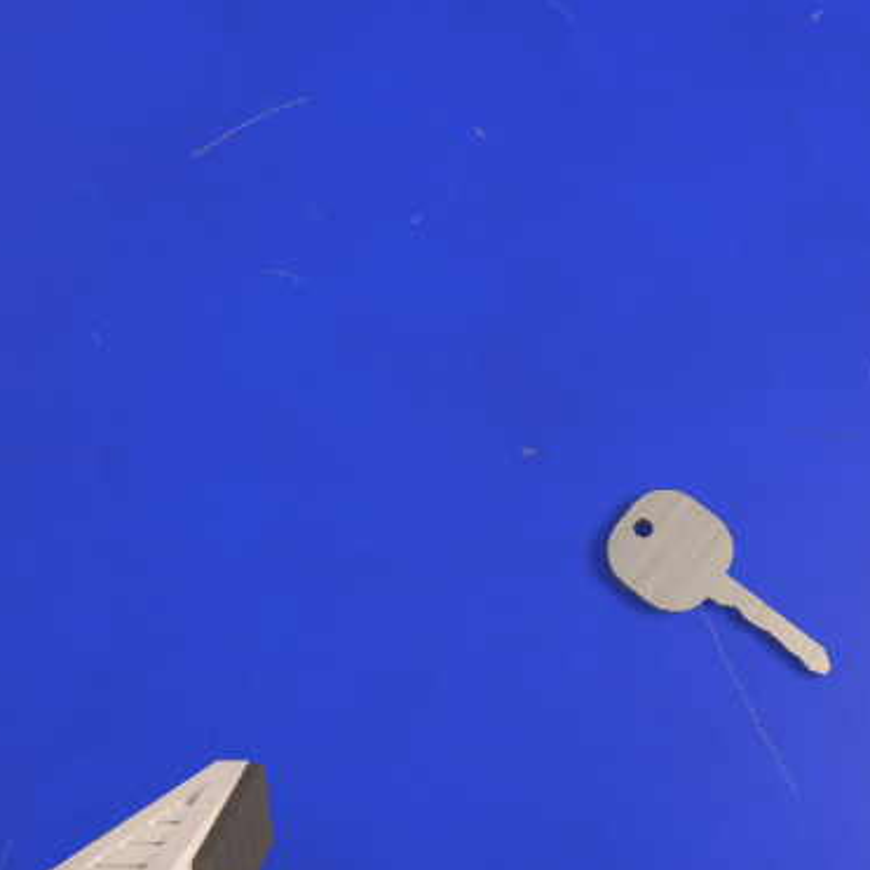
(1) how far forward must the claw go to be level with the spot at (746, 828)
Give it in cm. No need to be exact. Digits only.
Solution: 6
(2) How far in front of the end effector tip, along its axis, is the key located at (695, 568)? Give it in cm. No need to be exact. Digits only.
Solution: 9
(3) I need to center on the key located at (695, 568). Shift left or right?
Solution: right
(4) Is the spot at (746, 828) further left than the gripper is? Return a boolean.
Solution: False
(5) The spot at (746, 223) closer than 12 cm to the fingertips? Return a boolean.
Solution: False
